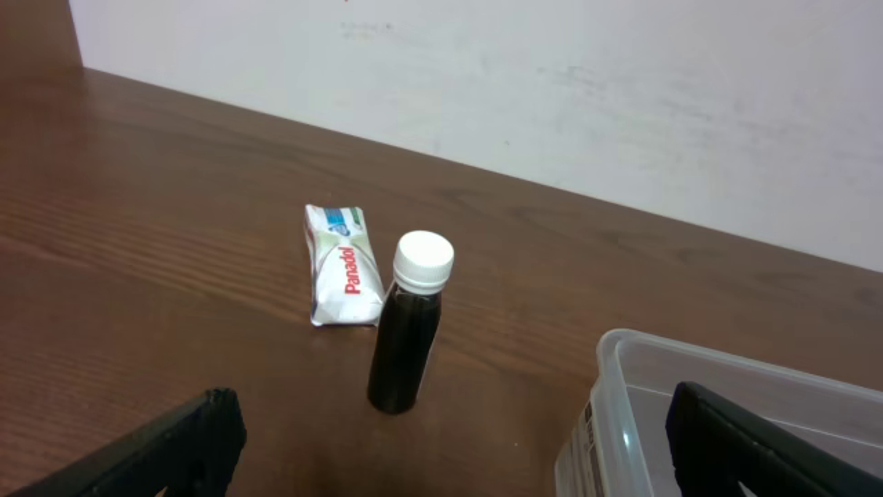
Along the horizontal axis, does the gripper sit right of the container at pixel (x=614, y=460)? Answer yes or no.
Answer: no
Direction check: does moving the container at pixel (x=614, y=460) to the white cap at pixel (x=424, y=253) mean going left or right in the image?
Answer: left
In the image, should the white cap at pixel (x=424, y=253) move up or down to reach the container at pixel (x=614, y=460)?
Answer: down
